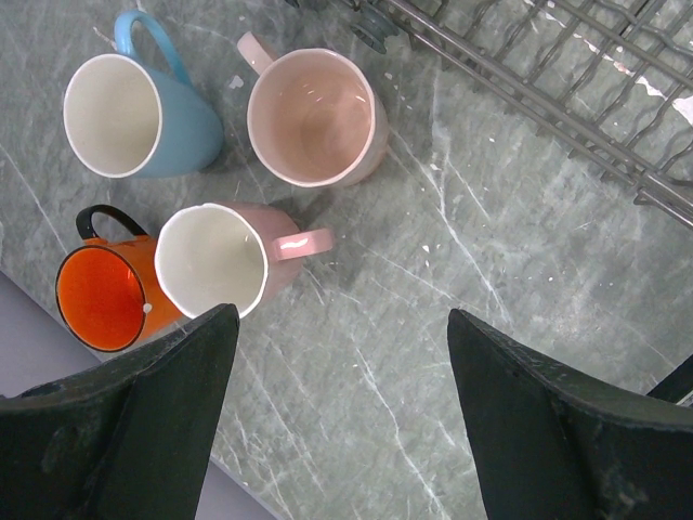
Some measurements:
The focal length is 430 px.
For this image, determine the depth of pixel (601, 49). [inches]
12.1
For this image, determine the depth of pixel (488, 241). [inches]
13.7
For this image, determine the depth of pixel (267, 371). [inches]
16.3
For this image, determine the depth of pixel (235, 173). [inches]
15.3
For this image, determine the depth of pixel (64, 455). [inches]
2.6
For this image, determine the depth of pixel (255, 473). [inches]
17.2
